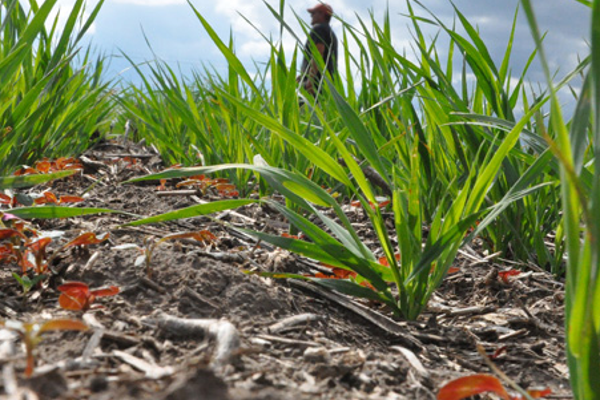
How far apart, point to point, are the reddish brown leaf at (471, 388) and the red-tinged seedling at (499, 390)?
1.0cm
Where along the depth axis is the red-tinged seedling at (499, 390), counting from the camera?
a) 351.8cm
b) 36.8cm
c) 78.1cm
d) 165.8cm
b
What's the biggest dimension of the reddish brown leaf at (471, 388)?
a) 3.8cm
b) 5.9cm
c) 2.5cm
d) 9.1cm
c
